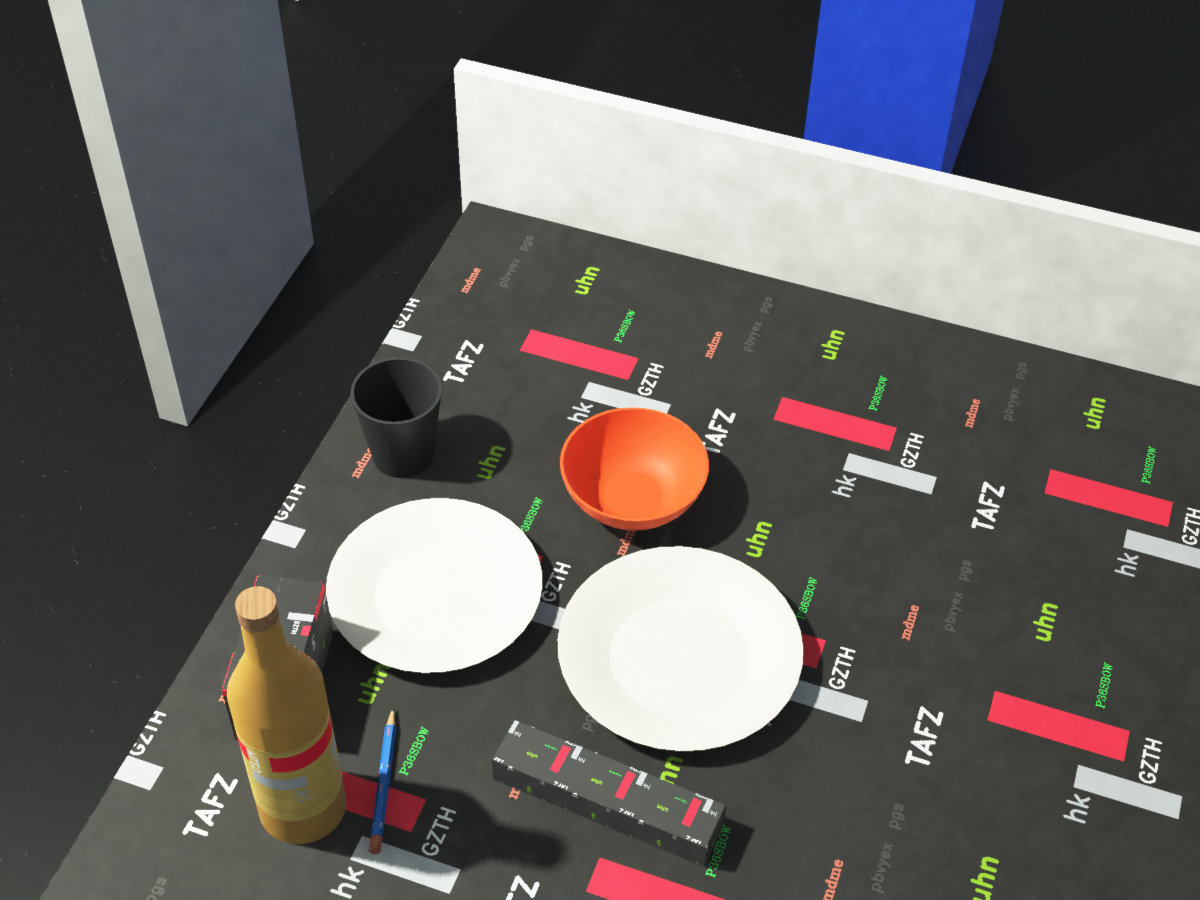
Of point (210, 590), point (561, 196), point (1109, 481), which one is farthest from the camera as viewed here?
point (210, 590)

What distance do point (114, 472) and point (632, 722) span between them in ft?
5.358

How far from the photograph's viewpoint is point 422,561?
1.695 m

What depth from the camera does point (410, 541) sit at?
67.19 inches

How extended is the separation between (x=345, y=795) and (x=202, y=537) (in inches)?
55.63

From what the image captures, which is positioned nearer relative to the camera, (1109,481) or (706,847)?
(706,847)

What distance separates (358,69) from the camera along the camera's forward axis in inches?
144.61

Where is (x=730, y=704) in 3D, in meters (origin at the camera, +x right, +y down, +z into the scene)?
(0.119, 0.232, 1.592)

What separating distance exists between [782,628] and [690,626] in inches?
3.42

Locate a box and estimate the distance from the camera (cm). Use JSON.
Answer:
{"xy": [609, 792], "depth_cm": 149.9}

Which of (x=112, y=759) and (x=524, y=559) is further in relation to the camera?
(x=112, y=759)

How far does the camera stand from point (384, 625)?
1.645 meters

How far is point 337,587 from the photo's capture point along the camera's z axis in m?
1.654

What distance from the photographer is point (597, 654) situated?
63.88 inches

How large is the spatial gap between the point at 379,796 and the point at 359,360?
168.6cm

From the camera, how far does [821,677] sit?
1.619m

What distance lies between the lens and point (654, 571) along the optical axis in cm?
167.6

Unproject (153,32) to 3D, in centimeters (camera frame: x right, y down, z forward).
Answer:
(-65.3, -61.0, 255.6)
